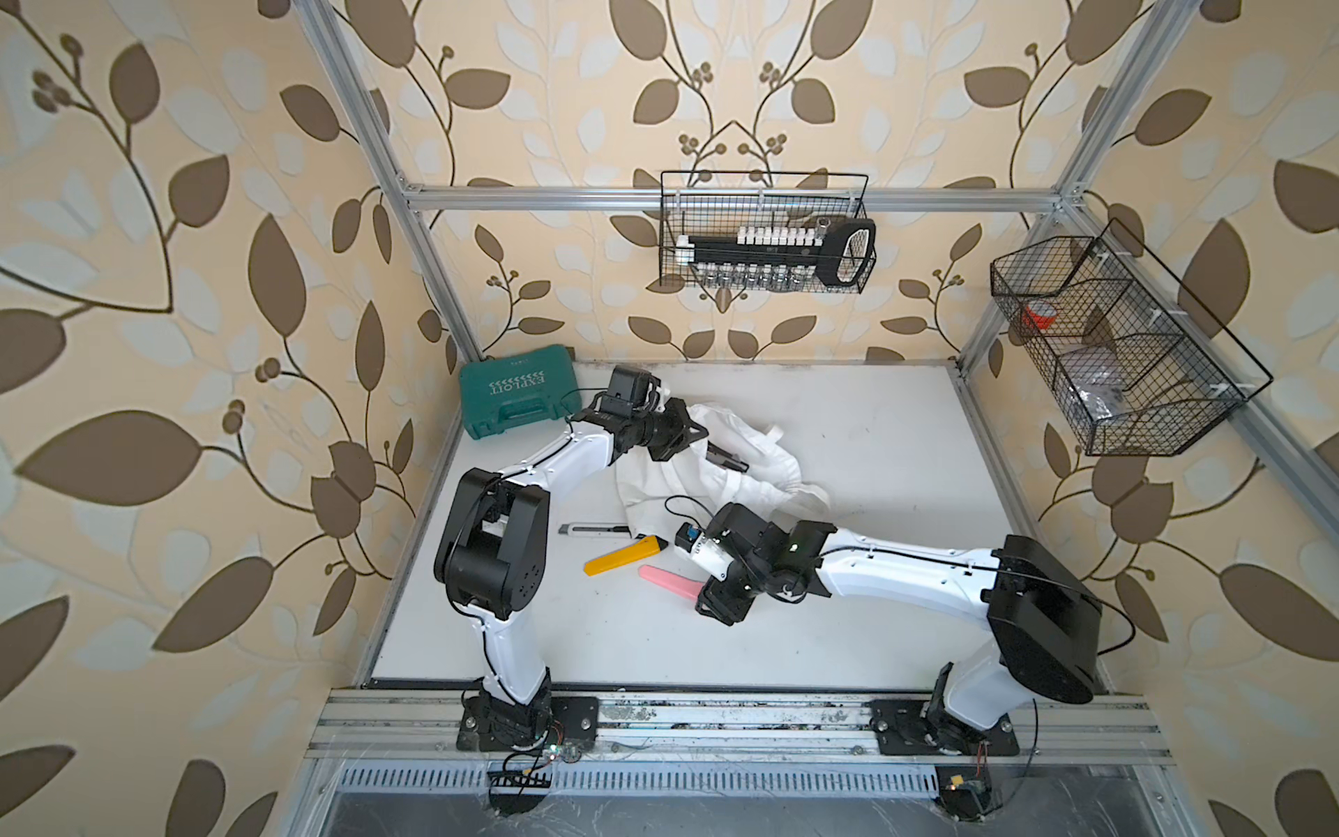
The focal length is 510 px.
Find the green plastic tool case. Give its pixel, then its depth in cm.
(530, 386), 111.9 cm
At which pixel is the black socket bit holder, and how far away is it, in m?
(753, 258), 0.873 m
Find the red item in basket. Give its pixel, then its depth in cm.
(1036, 313), 89.1 cm
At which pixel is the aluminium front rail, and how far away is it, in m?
(1043, 734), 0.725 m
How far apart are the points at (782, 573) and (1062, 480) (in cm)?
68.7
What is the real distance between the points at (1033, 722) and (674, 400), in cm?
69.9
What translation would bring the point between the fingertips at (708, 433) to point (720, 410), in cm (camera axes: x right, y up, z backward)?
2.1, 4.1, -0.3
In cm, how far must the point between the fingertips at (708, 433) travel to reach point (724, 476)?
9.5
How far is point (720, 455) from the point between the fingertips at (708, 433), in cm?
9.8
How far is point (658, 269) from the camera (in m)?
0.862
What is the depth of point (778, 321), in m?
1.175
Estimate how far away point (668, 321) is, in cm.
117.5
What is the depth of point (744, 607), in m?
0.728
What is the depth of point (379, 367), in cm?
91.0
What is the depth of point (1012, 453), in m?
1.114
